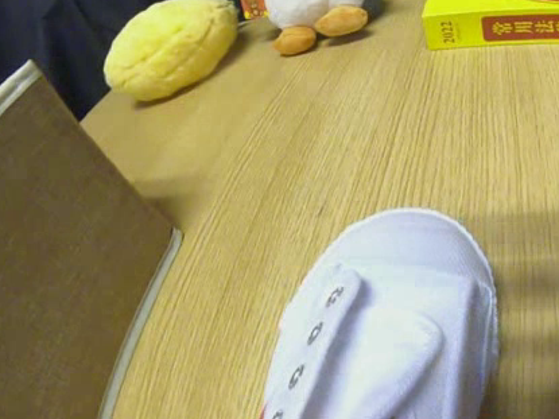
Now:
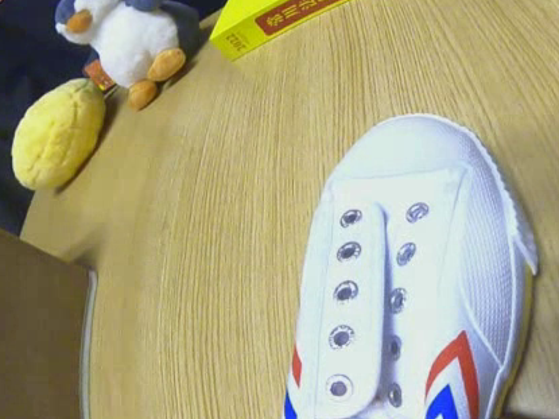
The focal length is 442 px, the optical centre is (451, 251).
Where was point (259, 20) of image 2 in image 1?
[485, 21]
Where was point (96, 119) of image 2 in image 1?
[224, 45]
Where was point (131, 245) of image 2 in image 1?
[245, 219]
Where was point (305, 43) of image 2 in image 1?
[537, 70]
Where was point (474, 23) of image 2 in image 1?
out of view
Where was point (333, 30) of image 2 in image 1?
out of view
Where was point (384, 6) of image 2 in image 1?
out of view
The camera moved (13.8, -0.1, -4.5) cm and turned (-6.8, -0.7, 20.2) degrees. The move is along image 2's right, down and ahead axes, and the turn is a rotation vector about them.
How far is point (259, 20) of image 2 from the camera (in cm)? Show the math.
In image 1: (485, 21)
Lens distortion: too large to triangulate
Depth: about 34.4 cm
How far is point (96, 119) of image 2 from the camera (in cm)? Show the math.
In image 1: (224, 45)
Lens distortion: too large to triangulate
Depth: about 43.4 cm
